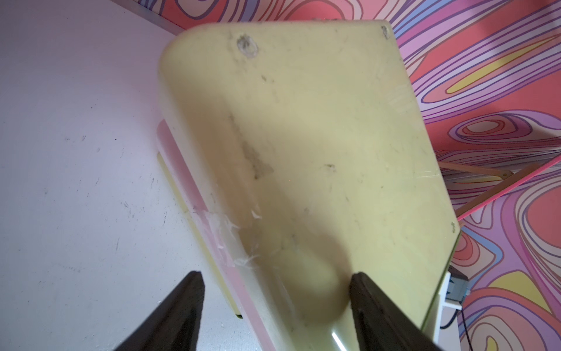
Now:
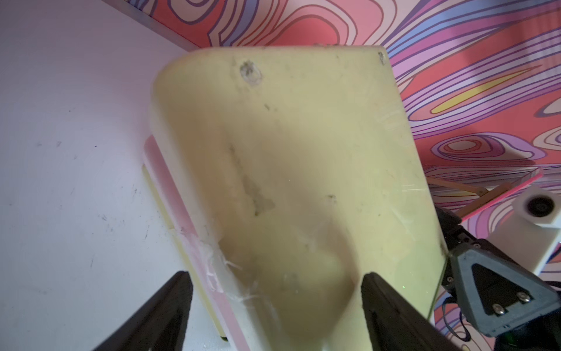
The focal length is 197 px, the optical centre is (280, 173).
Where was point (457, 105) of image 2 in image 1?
[475, 82]
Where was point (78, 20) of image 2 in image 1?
[94, 22]
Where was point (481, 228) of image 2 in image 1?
[507, 215]
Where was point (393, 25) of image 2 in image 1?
[400, 0]
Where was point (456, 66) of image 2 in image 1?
[472, 39]
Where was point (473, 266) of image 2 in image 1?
moved
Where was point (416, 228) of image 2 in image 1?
[426, 201]
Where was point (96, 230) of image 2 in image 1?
[119, 216]
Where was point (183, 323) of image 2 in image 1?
on the gripper
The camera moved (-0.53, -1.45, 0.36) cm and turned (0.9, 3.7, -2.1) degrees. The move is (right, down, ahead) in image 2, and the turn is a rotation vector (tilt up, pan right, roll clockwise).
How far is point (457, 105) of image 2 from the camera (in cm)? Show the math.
Match in image 1: (475, 82)
Lens distortion: small
With the camera's turn undone = (475, 82) rotated by (-0.9, -3.7, 2.1) degrees = (453, 97)
Parallax in y = 97 - 105 = -8 px, too small to triangulate
Depth ≈ 40.5 cm
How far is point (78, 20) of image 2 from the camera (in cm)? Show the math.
Match in image 1: (94, 22)
Lens distortion: small, but non-square pixels can throw off triangulation
Depth ≈ 23.5 cm
